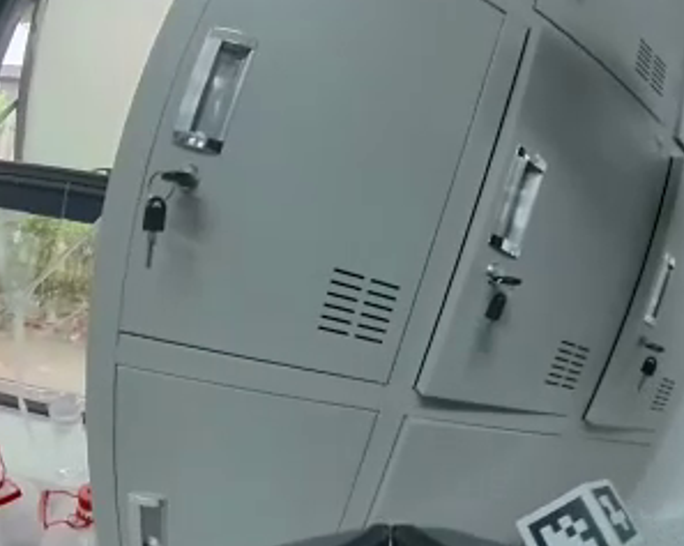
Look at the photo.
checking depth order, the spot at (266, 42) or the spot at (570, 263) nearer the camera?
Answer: The spot at (266, 42).
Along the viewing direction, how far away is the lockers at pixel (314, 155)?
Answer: 12 inches.
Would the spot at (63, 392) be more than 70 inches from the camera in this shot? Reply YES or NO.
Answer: NO.
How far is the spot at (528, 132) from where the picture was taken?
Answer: 13 inches.
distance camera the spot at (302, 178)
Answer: 12 inches.
